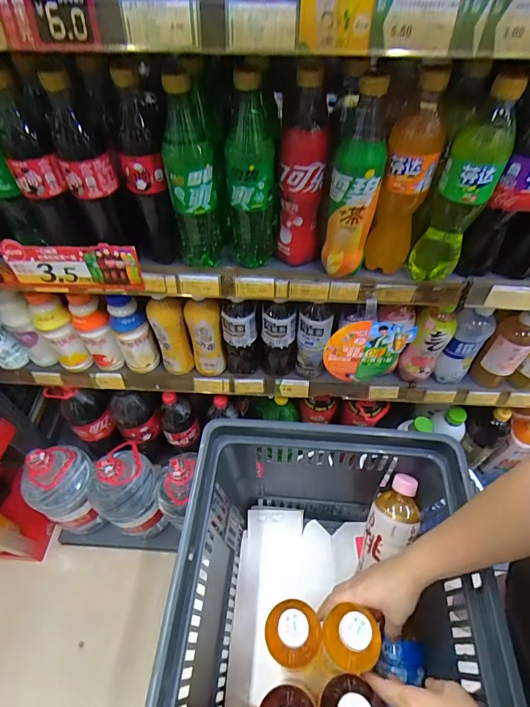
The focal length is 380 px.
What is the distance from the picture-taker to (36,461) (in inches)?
32.75

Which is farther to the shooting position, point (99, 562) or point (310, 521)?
point (99, 562)

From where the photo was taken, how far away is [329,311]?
25.84 inches

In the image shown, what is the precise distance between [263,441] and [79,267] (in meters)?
0.368

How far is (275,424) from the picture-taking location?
483 mm

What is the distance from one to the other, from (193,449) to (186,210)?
0.680 metres

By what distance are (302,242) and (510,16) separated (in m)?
0.304

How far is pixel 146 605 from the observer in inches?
40.07

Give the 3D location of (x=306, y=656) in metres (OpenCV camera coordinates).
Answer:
(0.044, 0.319, 0.397)

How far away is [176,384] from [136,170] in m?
0.444

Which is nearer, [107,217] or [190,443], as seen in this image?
[107,217]

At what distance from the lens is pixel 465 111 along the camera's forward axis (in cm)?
46.4

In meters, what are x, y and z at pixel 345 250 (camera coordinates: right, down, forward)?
(0.111, -0.142, 0.516)

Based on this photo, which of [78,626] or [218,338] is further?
[78,626]

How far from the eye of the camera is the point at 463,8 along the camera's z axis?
1.041 ft

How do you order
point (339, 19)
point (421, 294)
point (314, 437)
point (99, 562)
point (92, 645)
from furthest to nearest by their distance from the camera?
1. point (99, 562)
2. point (92, 645)
3. point (421, 294)
4. point (314, 437)
5. point (339, 19)

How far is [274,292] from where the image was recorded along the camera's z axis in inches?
22.48

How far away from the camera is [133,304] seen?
659 mm

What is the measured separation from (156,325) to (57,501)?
0.532m

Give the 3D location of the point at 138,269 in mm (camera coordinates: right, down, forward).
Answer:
(-186, -123, 553)

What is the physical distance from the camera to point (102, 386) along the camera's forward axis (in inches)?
31.49

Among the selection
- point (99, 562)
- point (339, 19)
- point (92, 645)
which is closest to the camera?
point (339, 19)

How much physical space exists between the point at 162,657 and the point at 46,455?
0.633m
